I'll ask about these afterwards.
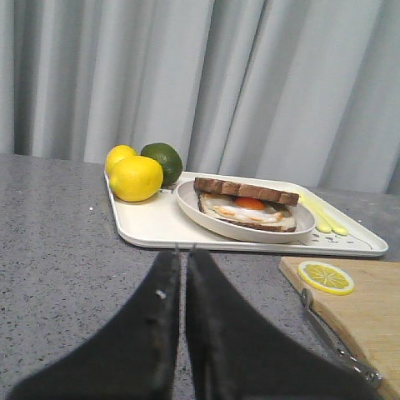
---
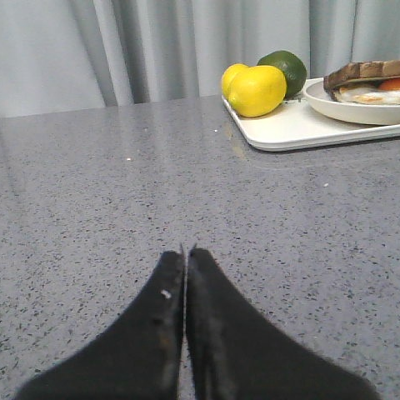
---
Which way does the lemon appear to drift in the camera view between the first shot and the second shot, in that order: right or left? right
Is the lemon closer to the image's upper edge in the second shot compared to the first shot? yes
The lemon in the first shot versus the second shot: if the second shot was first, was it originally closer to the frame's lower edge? no
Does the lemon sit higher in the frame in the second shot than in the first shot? yes
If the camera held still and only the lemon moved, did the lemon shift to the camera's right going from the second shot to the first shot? no
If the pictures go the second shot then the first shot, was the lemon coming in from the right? yes
